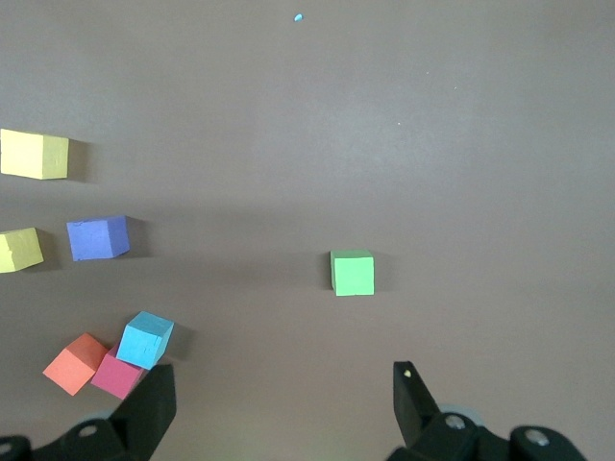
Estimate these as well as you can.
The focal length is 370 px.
Measured against the claw, the green cube lies right.
The fingertips would come level with the green cube after a forward move of 16 inches.
